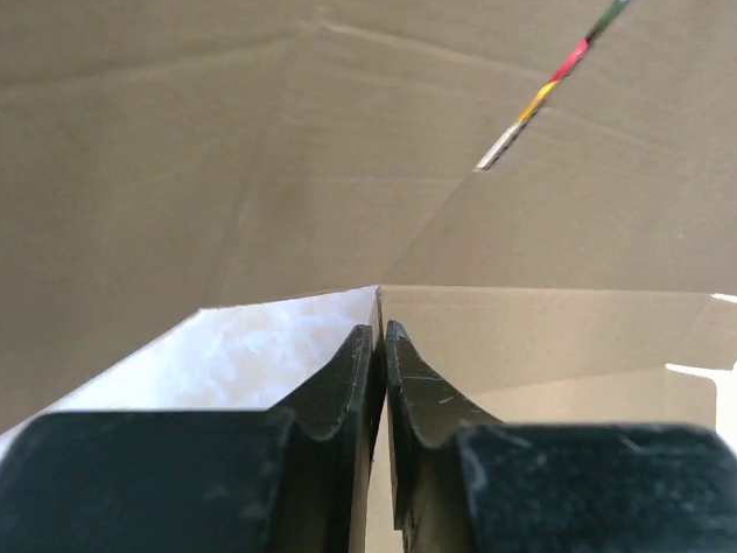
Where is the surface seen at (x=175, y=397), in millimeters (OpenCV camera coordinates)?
(-141, 88, 333)

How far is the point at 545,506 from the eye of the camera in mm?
30

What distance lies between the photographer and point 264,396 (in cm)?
34.6

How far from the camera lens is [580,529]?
2.9 cm

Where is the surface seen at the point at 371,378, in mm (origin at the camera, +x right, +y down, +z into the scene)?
(1, 25, 110)

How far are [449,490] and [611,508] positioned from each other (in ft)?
0.04

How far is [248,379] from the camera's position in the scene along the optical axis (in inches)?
13.75

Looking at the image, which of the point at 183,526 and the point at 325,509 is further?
the point at 325,509

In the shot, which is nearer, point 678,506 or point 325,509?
point 678,506

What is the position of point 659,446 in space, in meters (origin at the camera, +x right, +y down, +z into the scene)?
(0.021, 0.012, 0.032)

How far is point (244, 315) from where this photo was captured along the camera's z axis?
0.37m

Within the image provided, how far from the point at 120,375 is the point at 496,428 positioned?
35.9 centimetres

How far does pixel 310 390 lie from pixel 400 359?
2.6 cm

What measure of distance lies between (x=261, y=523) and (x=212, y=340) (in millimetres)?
345

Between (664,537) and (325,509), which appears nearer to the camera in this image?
(664,537)

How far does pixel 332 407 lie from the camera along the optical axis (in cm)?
8.1

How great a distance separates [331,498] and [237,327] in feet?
1.06

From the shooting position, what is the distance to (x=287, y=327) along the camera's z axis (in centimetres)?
37.2

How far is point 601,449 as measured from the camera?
3.2cm

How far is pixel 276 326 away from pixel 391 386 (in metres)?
0.29

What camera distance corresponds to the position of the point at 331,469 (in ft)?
0.16
